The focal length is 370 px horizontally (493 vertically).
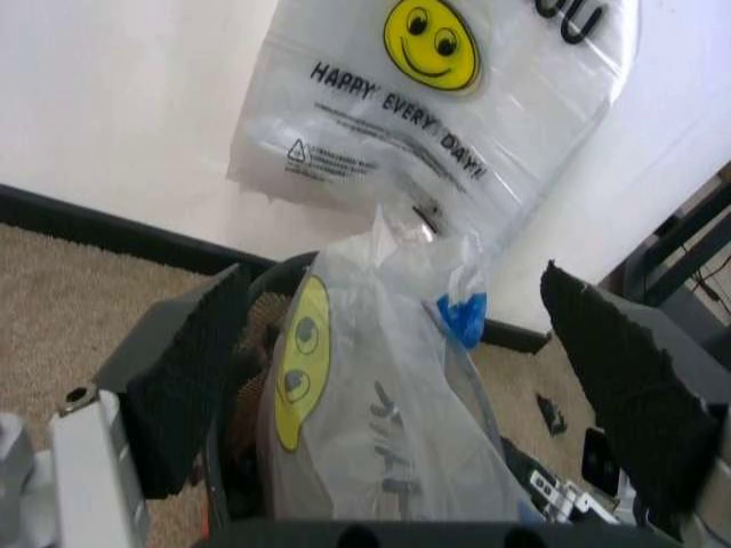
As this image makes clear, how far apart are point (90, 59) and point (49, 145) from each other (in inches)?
4.35

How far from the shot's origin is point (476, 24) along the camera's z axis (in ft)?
1.178

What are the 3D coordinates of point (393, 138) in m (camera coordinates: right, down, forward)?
(0.032, -0.116, 0.414)

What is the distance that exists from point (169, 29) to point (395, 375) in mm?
333

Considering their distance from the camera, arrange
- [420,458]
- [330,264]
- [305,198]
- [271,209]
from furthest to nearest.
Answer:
[271,209] > [305,198] > [330,264] > [420,458]

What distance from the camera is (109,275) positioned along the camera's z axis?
0.500 meters

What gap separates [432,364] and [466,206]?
20.9 cm

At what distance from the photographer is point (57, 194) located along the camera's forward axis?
0.460 m

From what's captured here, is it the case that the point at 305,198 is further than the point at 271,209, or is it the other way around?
the point at 271,209

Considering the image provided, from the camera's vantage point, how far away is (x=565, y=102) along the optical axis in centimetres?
35.4

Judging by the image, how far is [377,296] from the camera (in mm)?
294

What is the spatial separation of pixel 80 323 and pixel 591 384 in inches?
21.56

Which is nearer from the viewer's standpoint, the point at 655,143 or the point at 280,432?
the point at 280,432

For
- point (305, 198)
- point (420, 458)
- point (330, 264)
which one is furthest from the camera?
point (305, 198)

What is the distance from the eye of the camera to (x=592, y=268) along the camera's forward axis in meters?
0.683

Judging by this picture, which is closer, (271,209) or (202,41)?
(202,41)

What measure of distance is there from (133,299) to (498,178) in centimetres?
48.1

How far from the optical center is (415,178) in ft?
1.480

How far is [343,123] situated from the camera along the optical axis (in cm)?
37.5

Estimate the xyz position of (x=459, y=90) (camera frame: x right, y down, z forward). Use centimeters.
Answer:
(10.1, -14.8, 39.1)

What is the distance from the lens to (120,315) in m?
0.483

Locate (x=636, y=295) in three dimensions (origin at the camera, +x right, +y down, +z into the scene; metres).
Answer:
(0.759, 0.036, 1.030)

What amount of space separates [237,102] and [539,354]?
2.425 feet
